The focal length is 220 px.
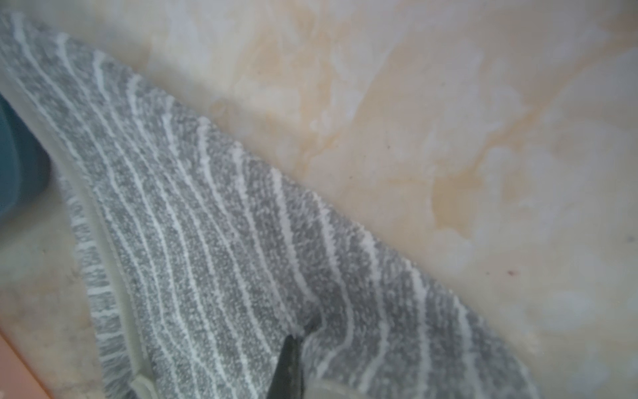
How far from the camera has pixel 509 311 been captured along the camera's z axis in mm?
72

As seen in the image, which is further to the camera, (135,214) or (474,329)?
(135,214)

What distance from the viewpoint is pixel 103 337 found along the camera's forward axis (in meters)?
0.118

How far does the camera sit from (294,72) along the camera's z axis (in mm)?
80

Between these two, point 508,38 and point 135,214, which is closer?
point 508,38

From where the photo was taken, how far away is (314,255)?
0.274 ft

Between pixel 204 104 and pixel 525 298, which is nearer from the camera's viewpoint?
pixel 525 298

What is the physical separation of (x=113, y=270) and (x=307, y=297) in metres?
0.105

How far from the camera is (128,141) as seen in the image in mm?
95

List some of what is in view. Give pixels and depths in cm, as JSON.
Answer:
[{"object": "dishcloth", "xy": [207, 241], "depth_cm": 9.9}]

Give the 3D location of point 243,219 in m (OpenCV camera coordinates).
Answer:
(-0.029, 0.005, 0.089)

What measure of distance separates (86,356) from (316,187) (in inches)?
8.62

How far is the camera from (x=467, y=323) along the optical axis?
73 mm

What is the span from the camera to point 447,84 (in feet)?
0.219

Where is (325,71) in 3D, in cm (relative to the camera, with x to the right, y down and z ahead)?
(0.3, -4.3, 7.7)

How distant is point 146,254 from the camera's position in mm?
111

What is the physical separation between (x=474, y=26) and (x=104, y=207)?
0.533 feet

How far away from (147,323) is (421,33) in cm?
17.5
